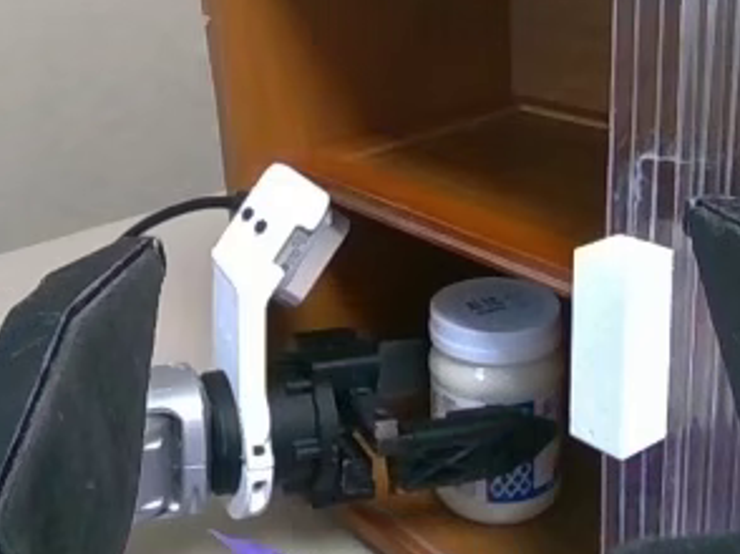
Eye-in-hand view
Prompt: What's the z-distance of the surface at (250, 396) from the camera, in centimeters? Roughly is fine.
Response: About 36 centimeters.

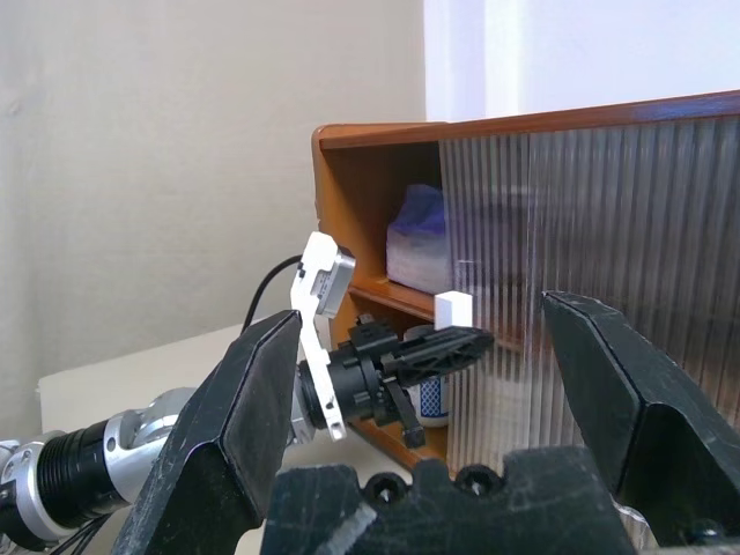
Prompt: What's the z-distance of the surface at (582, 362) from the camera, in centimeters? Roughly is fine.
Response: About 9 centimeters.

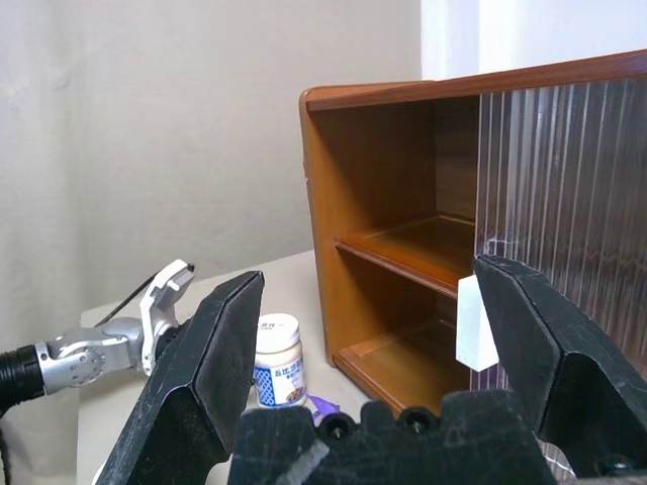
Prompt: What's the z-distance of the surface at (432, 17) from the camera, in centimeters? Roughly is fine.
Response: About 83 centimeters.

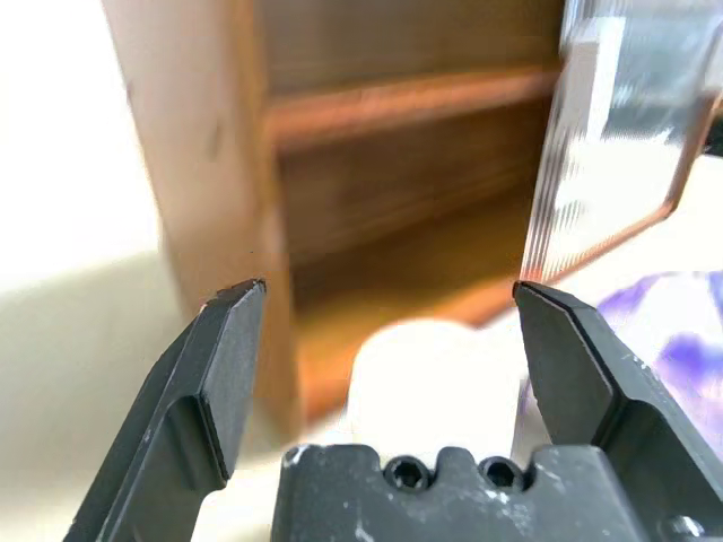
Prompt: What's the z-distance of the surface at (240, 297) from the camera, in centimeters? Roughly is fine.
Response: About 9 centimeters.

